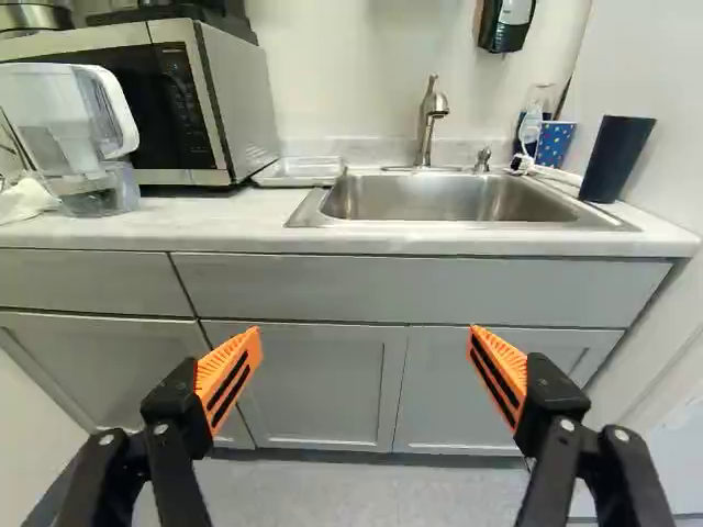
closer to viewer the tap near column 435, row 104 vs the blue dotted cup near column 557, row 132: The tap
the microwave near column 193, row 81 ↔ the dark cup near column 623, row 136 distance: 84 cm
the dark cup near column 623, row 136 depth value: 49 cm
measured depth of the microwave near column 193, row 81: 50 cm
